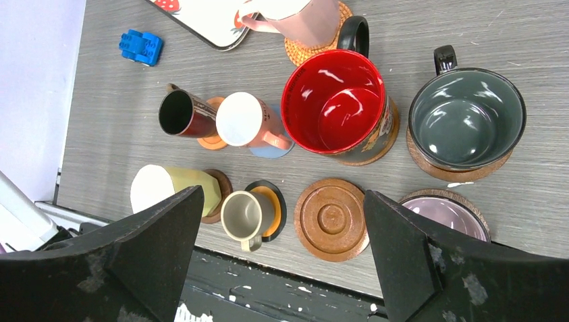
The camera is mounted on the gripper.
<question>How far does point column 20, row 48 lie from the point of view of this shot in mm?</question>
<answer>673 mm</answer>
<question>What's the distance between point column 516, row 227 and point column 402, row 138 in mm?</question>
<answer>153 mm</answer>
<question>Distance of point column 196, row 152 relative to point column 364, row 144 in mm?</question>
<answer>325 mm</answer>
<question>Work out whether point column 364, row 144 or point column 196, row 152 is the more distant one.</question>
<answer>Point column 196, row 152</answer>
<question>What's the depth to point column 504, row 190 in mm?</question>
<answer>314 mm</answer>
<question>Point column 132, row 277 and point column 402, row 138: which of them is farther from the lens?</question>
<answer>Point column 402, row 138</answer>
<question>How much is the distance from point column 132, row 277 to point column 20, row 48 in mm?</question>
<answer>867 mm</answer>
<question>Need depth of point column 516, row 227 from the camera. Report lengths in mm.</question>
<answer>307 mm</answer>
